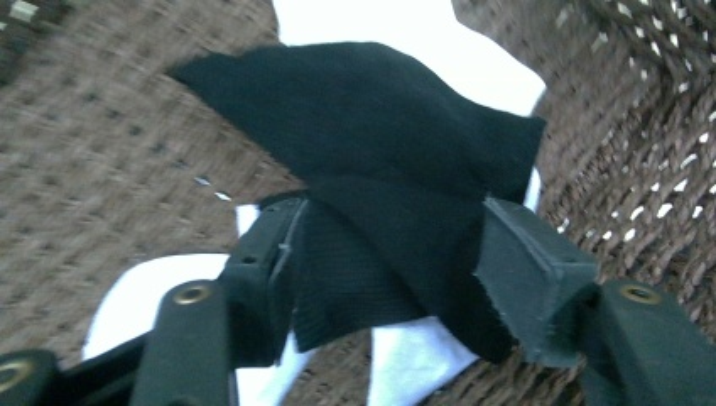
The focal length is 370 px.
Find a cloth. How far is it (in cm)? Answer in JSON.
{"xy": [399, 151], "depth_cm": 15.7}
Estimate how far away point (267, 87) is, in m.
0.161
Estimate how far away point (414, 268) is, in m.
0.143
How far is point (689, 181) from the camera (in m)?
0.133
